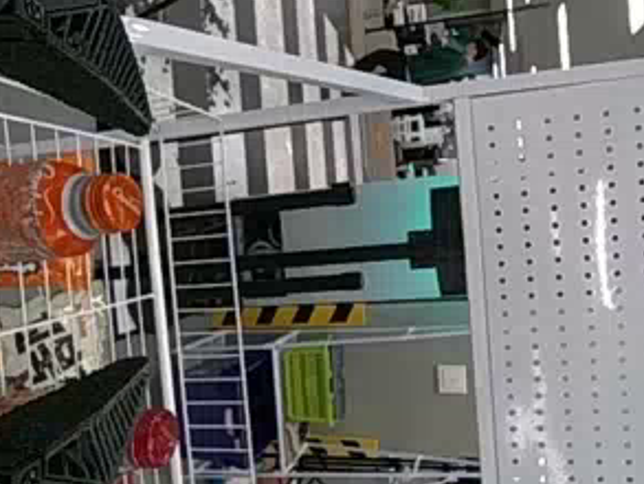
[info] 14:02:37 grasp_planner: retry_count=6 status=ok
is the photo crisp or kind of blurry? kind of blurry and low-res
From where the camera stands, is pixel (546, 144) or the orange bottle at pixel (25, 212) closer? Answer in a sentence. That's the orange bottle at pixel (25, 212).
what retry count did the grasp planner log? 6
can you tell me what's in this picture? a sideways view of a white wire rack with an orange-capped bottle between black gripper fingers, a perforated grey panel on the right, and a cluttered room with bins and striped tape behind.
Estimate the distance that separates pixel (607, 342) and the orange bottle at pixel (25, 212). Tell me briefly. Roughly 480 mm.
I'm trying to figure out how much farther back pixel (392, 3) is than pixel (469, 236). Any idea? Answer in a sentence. The gap is 7253 mm.
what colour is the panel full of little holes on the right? light grey
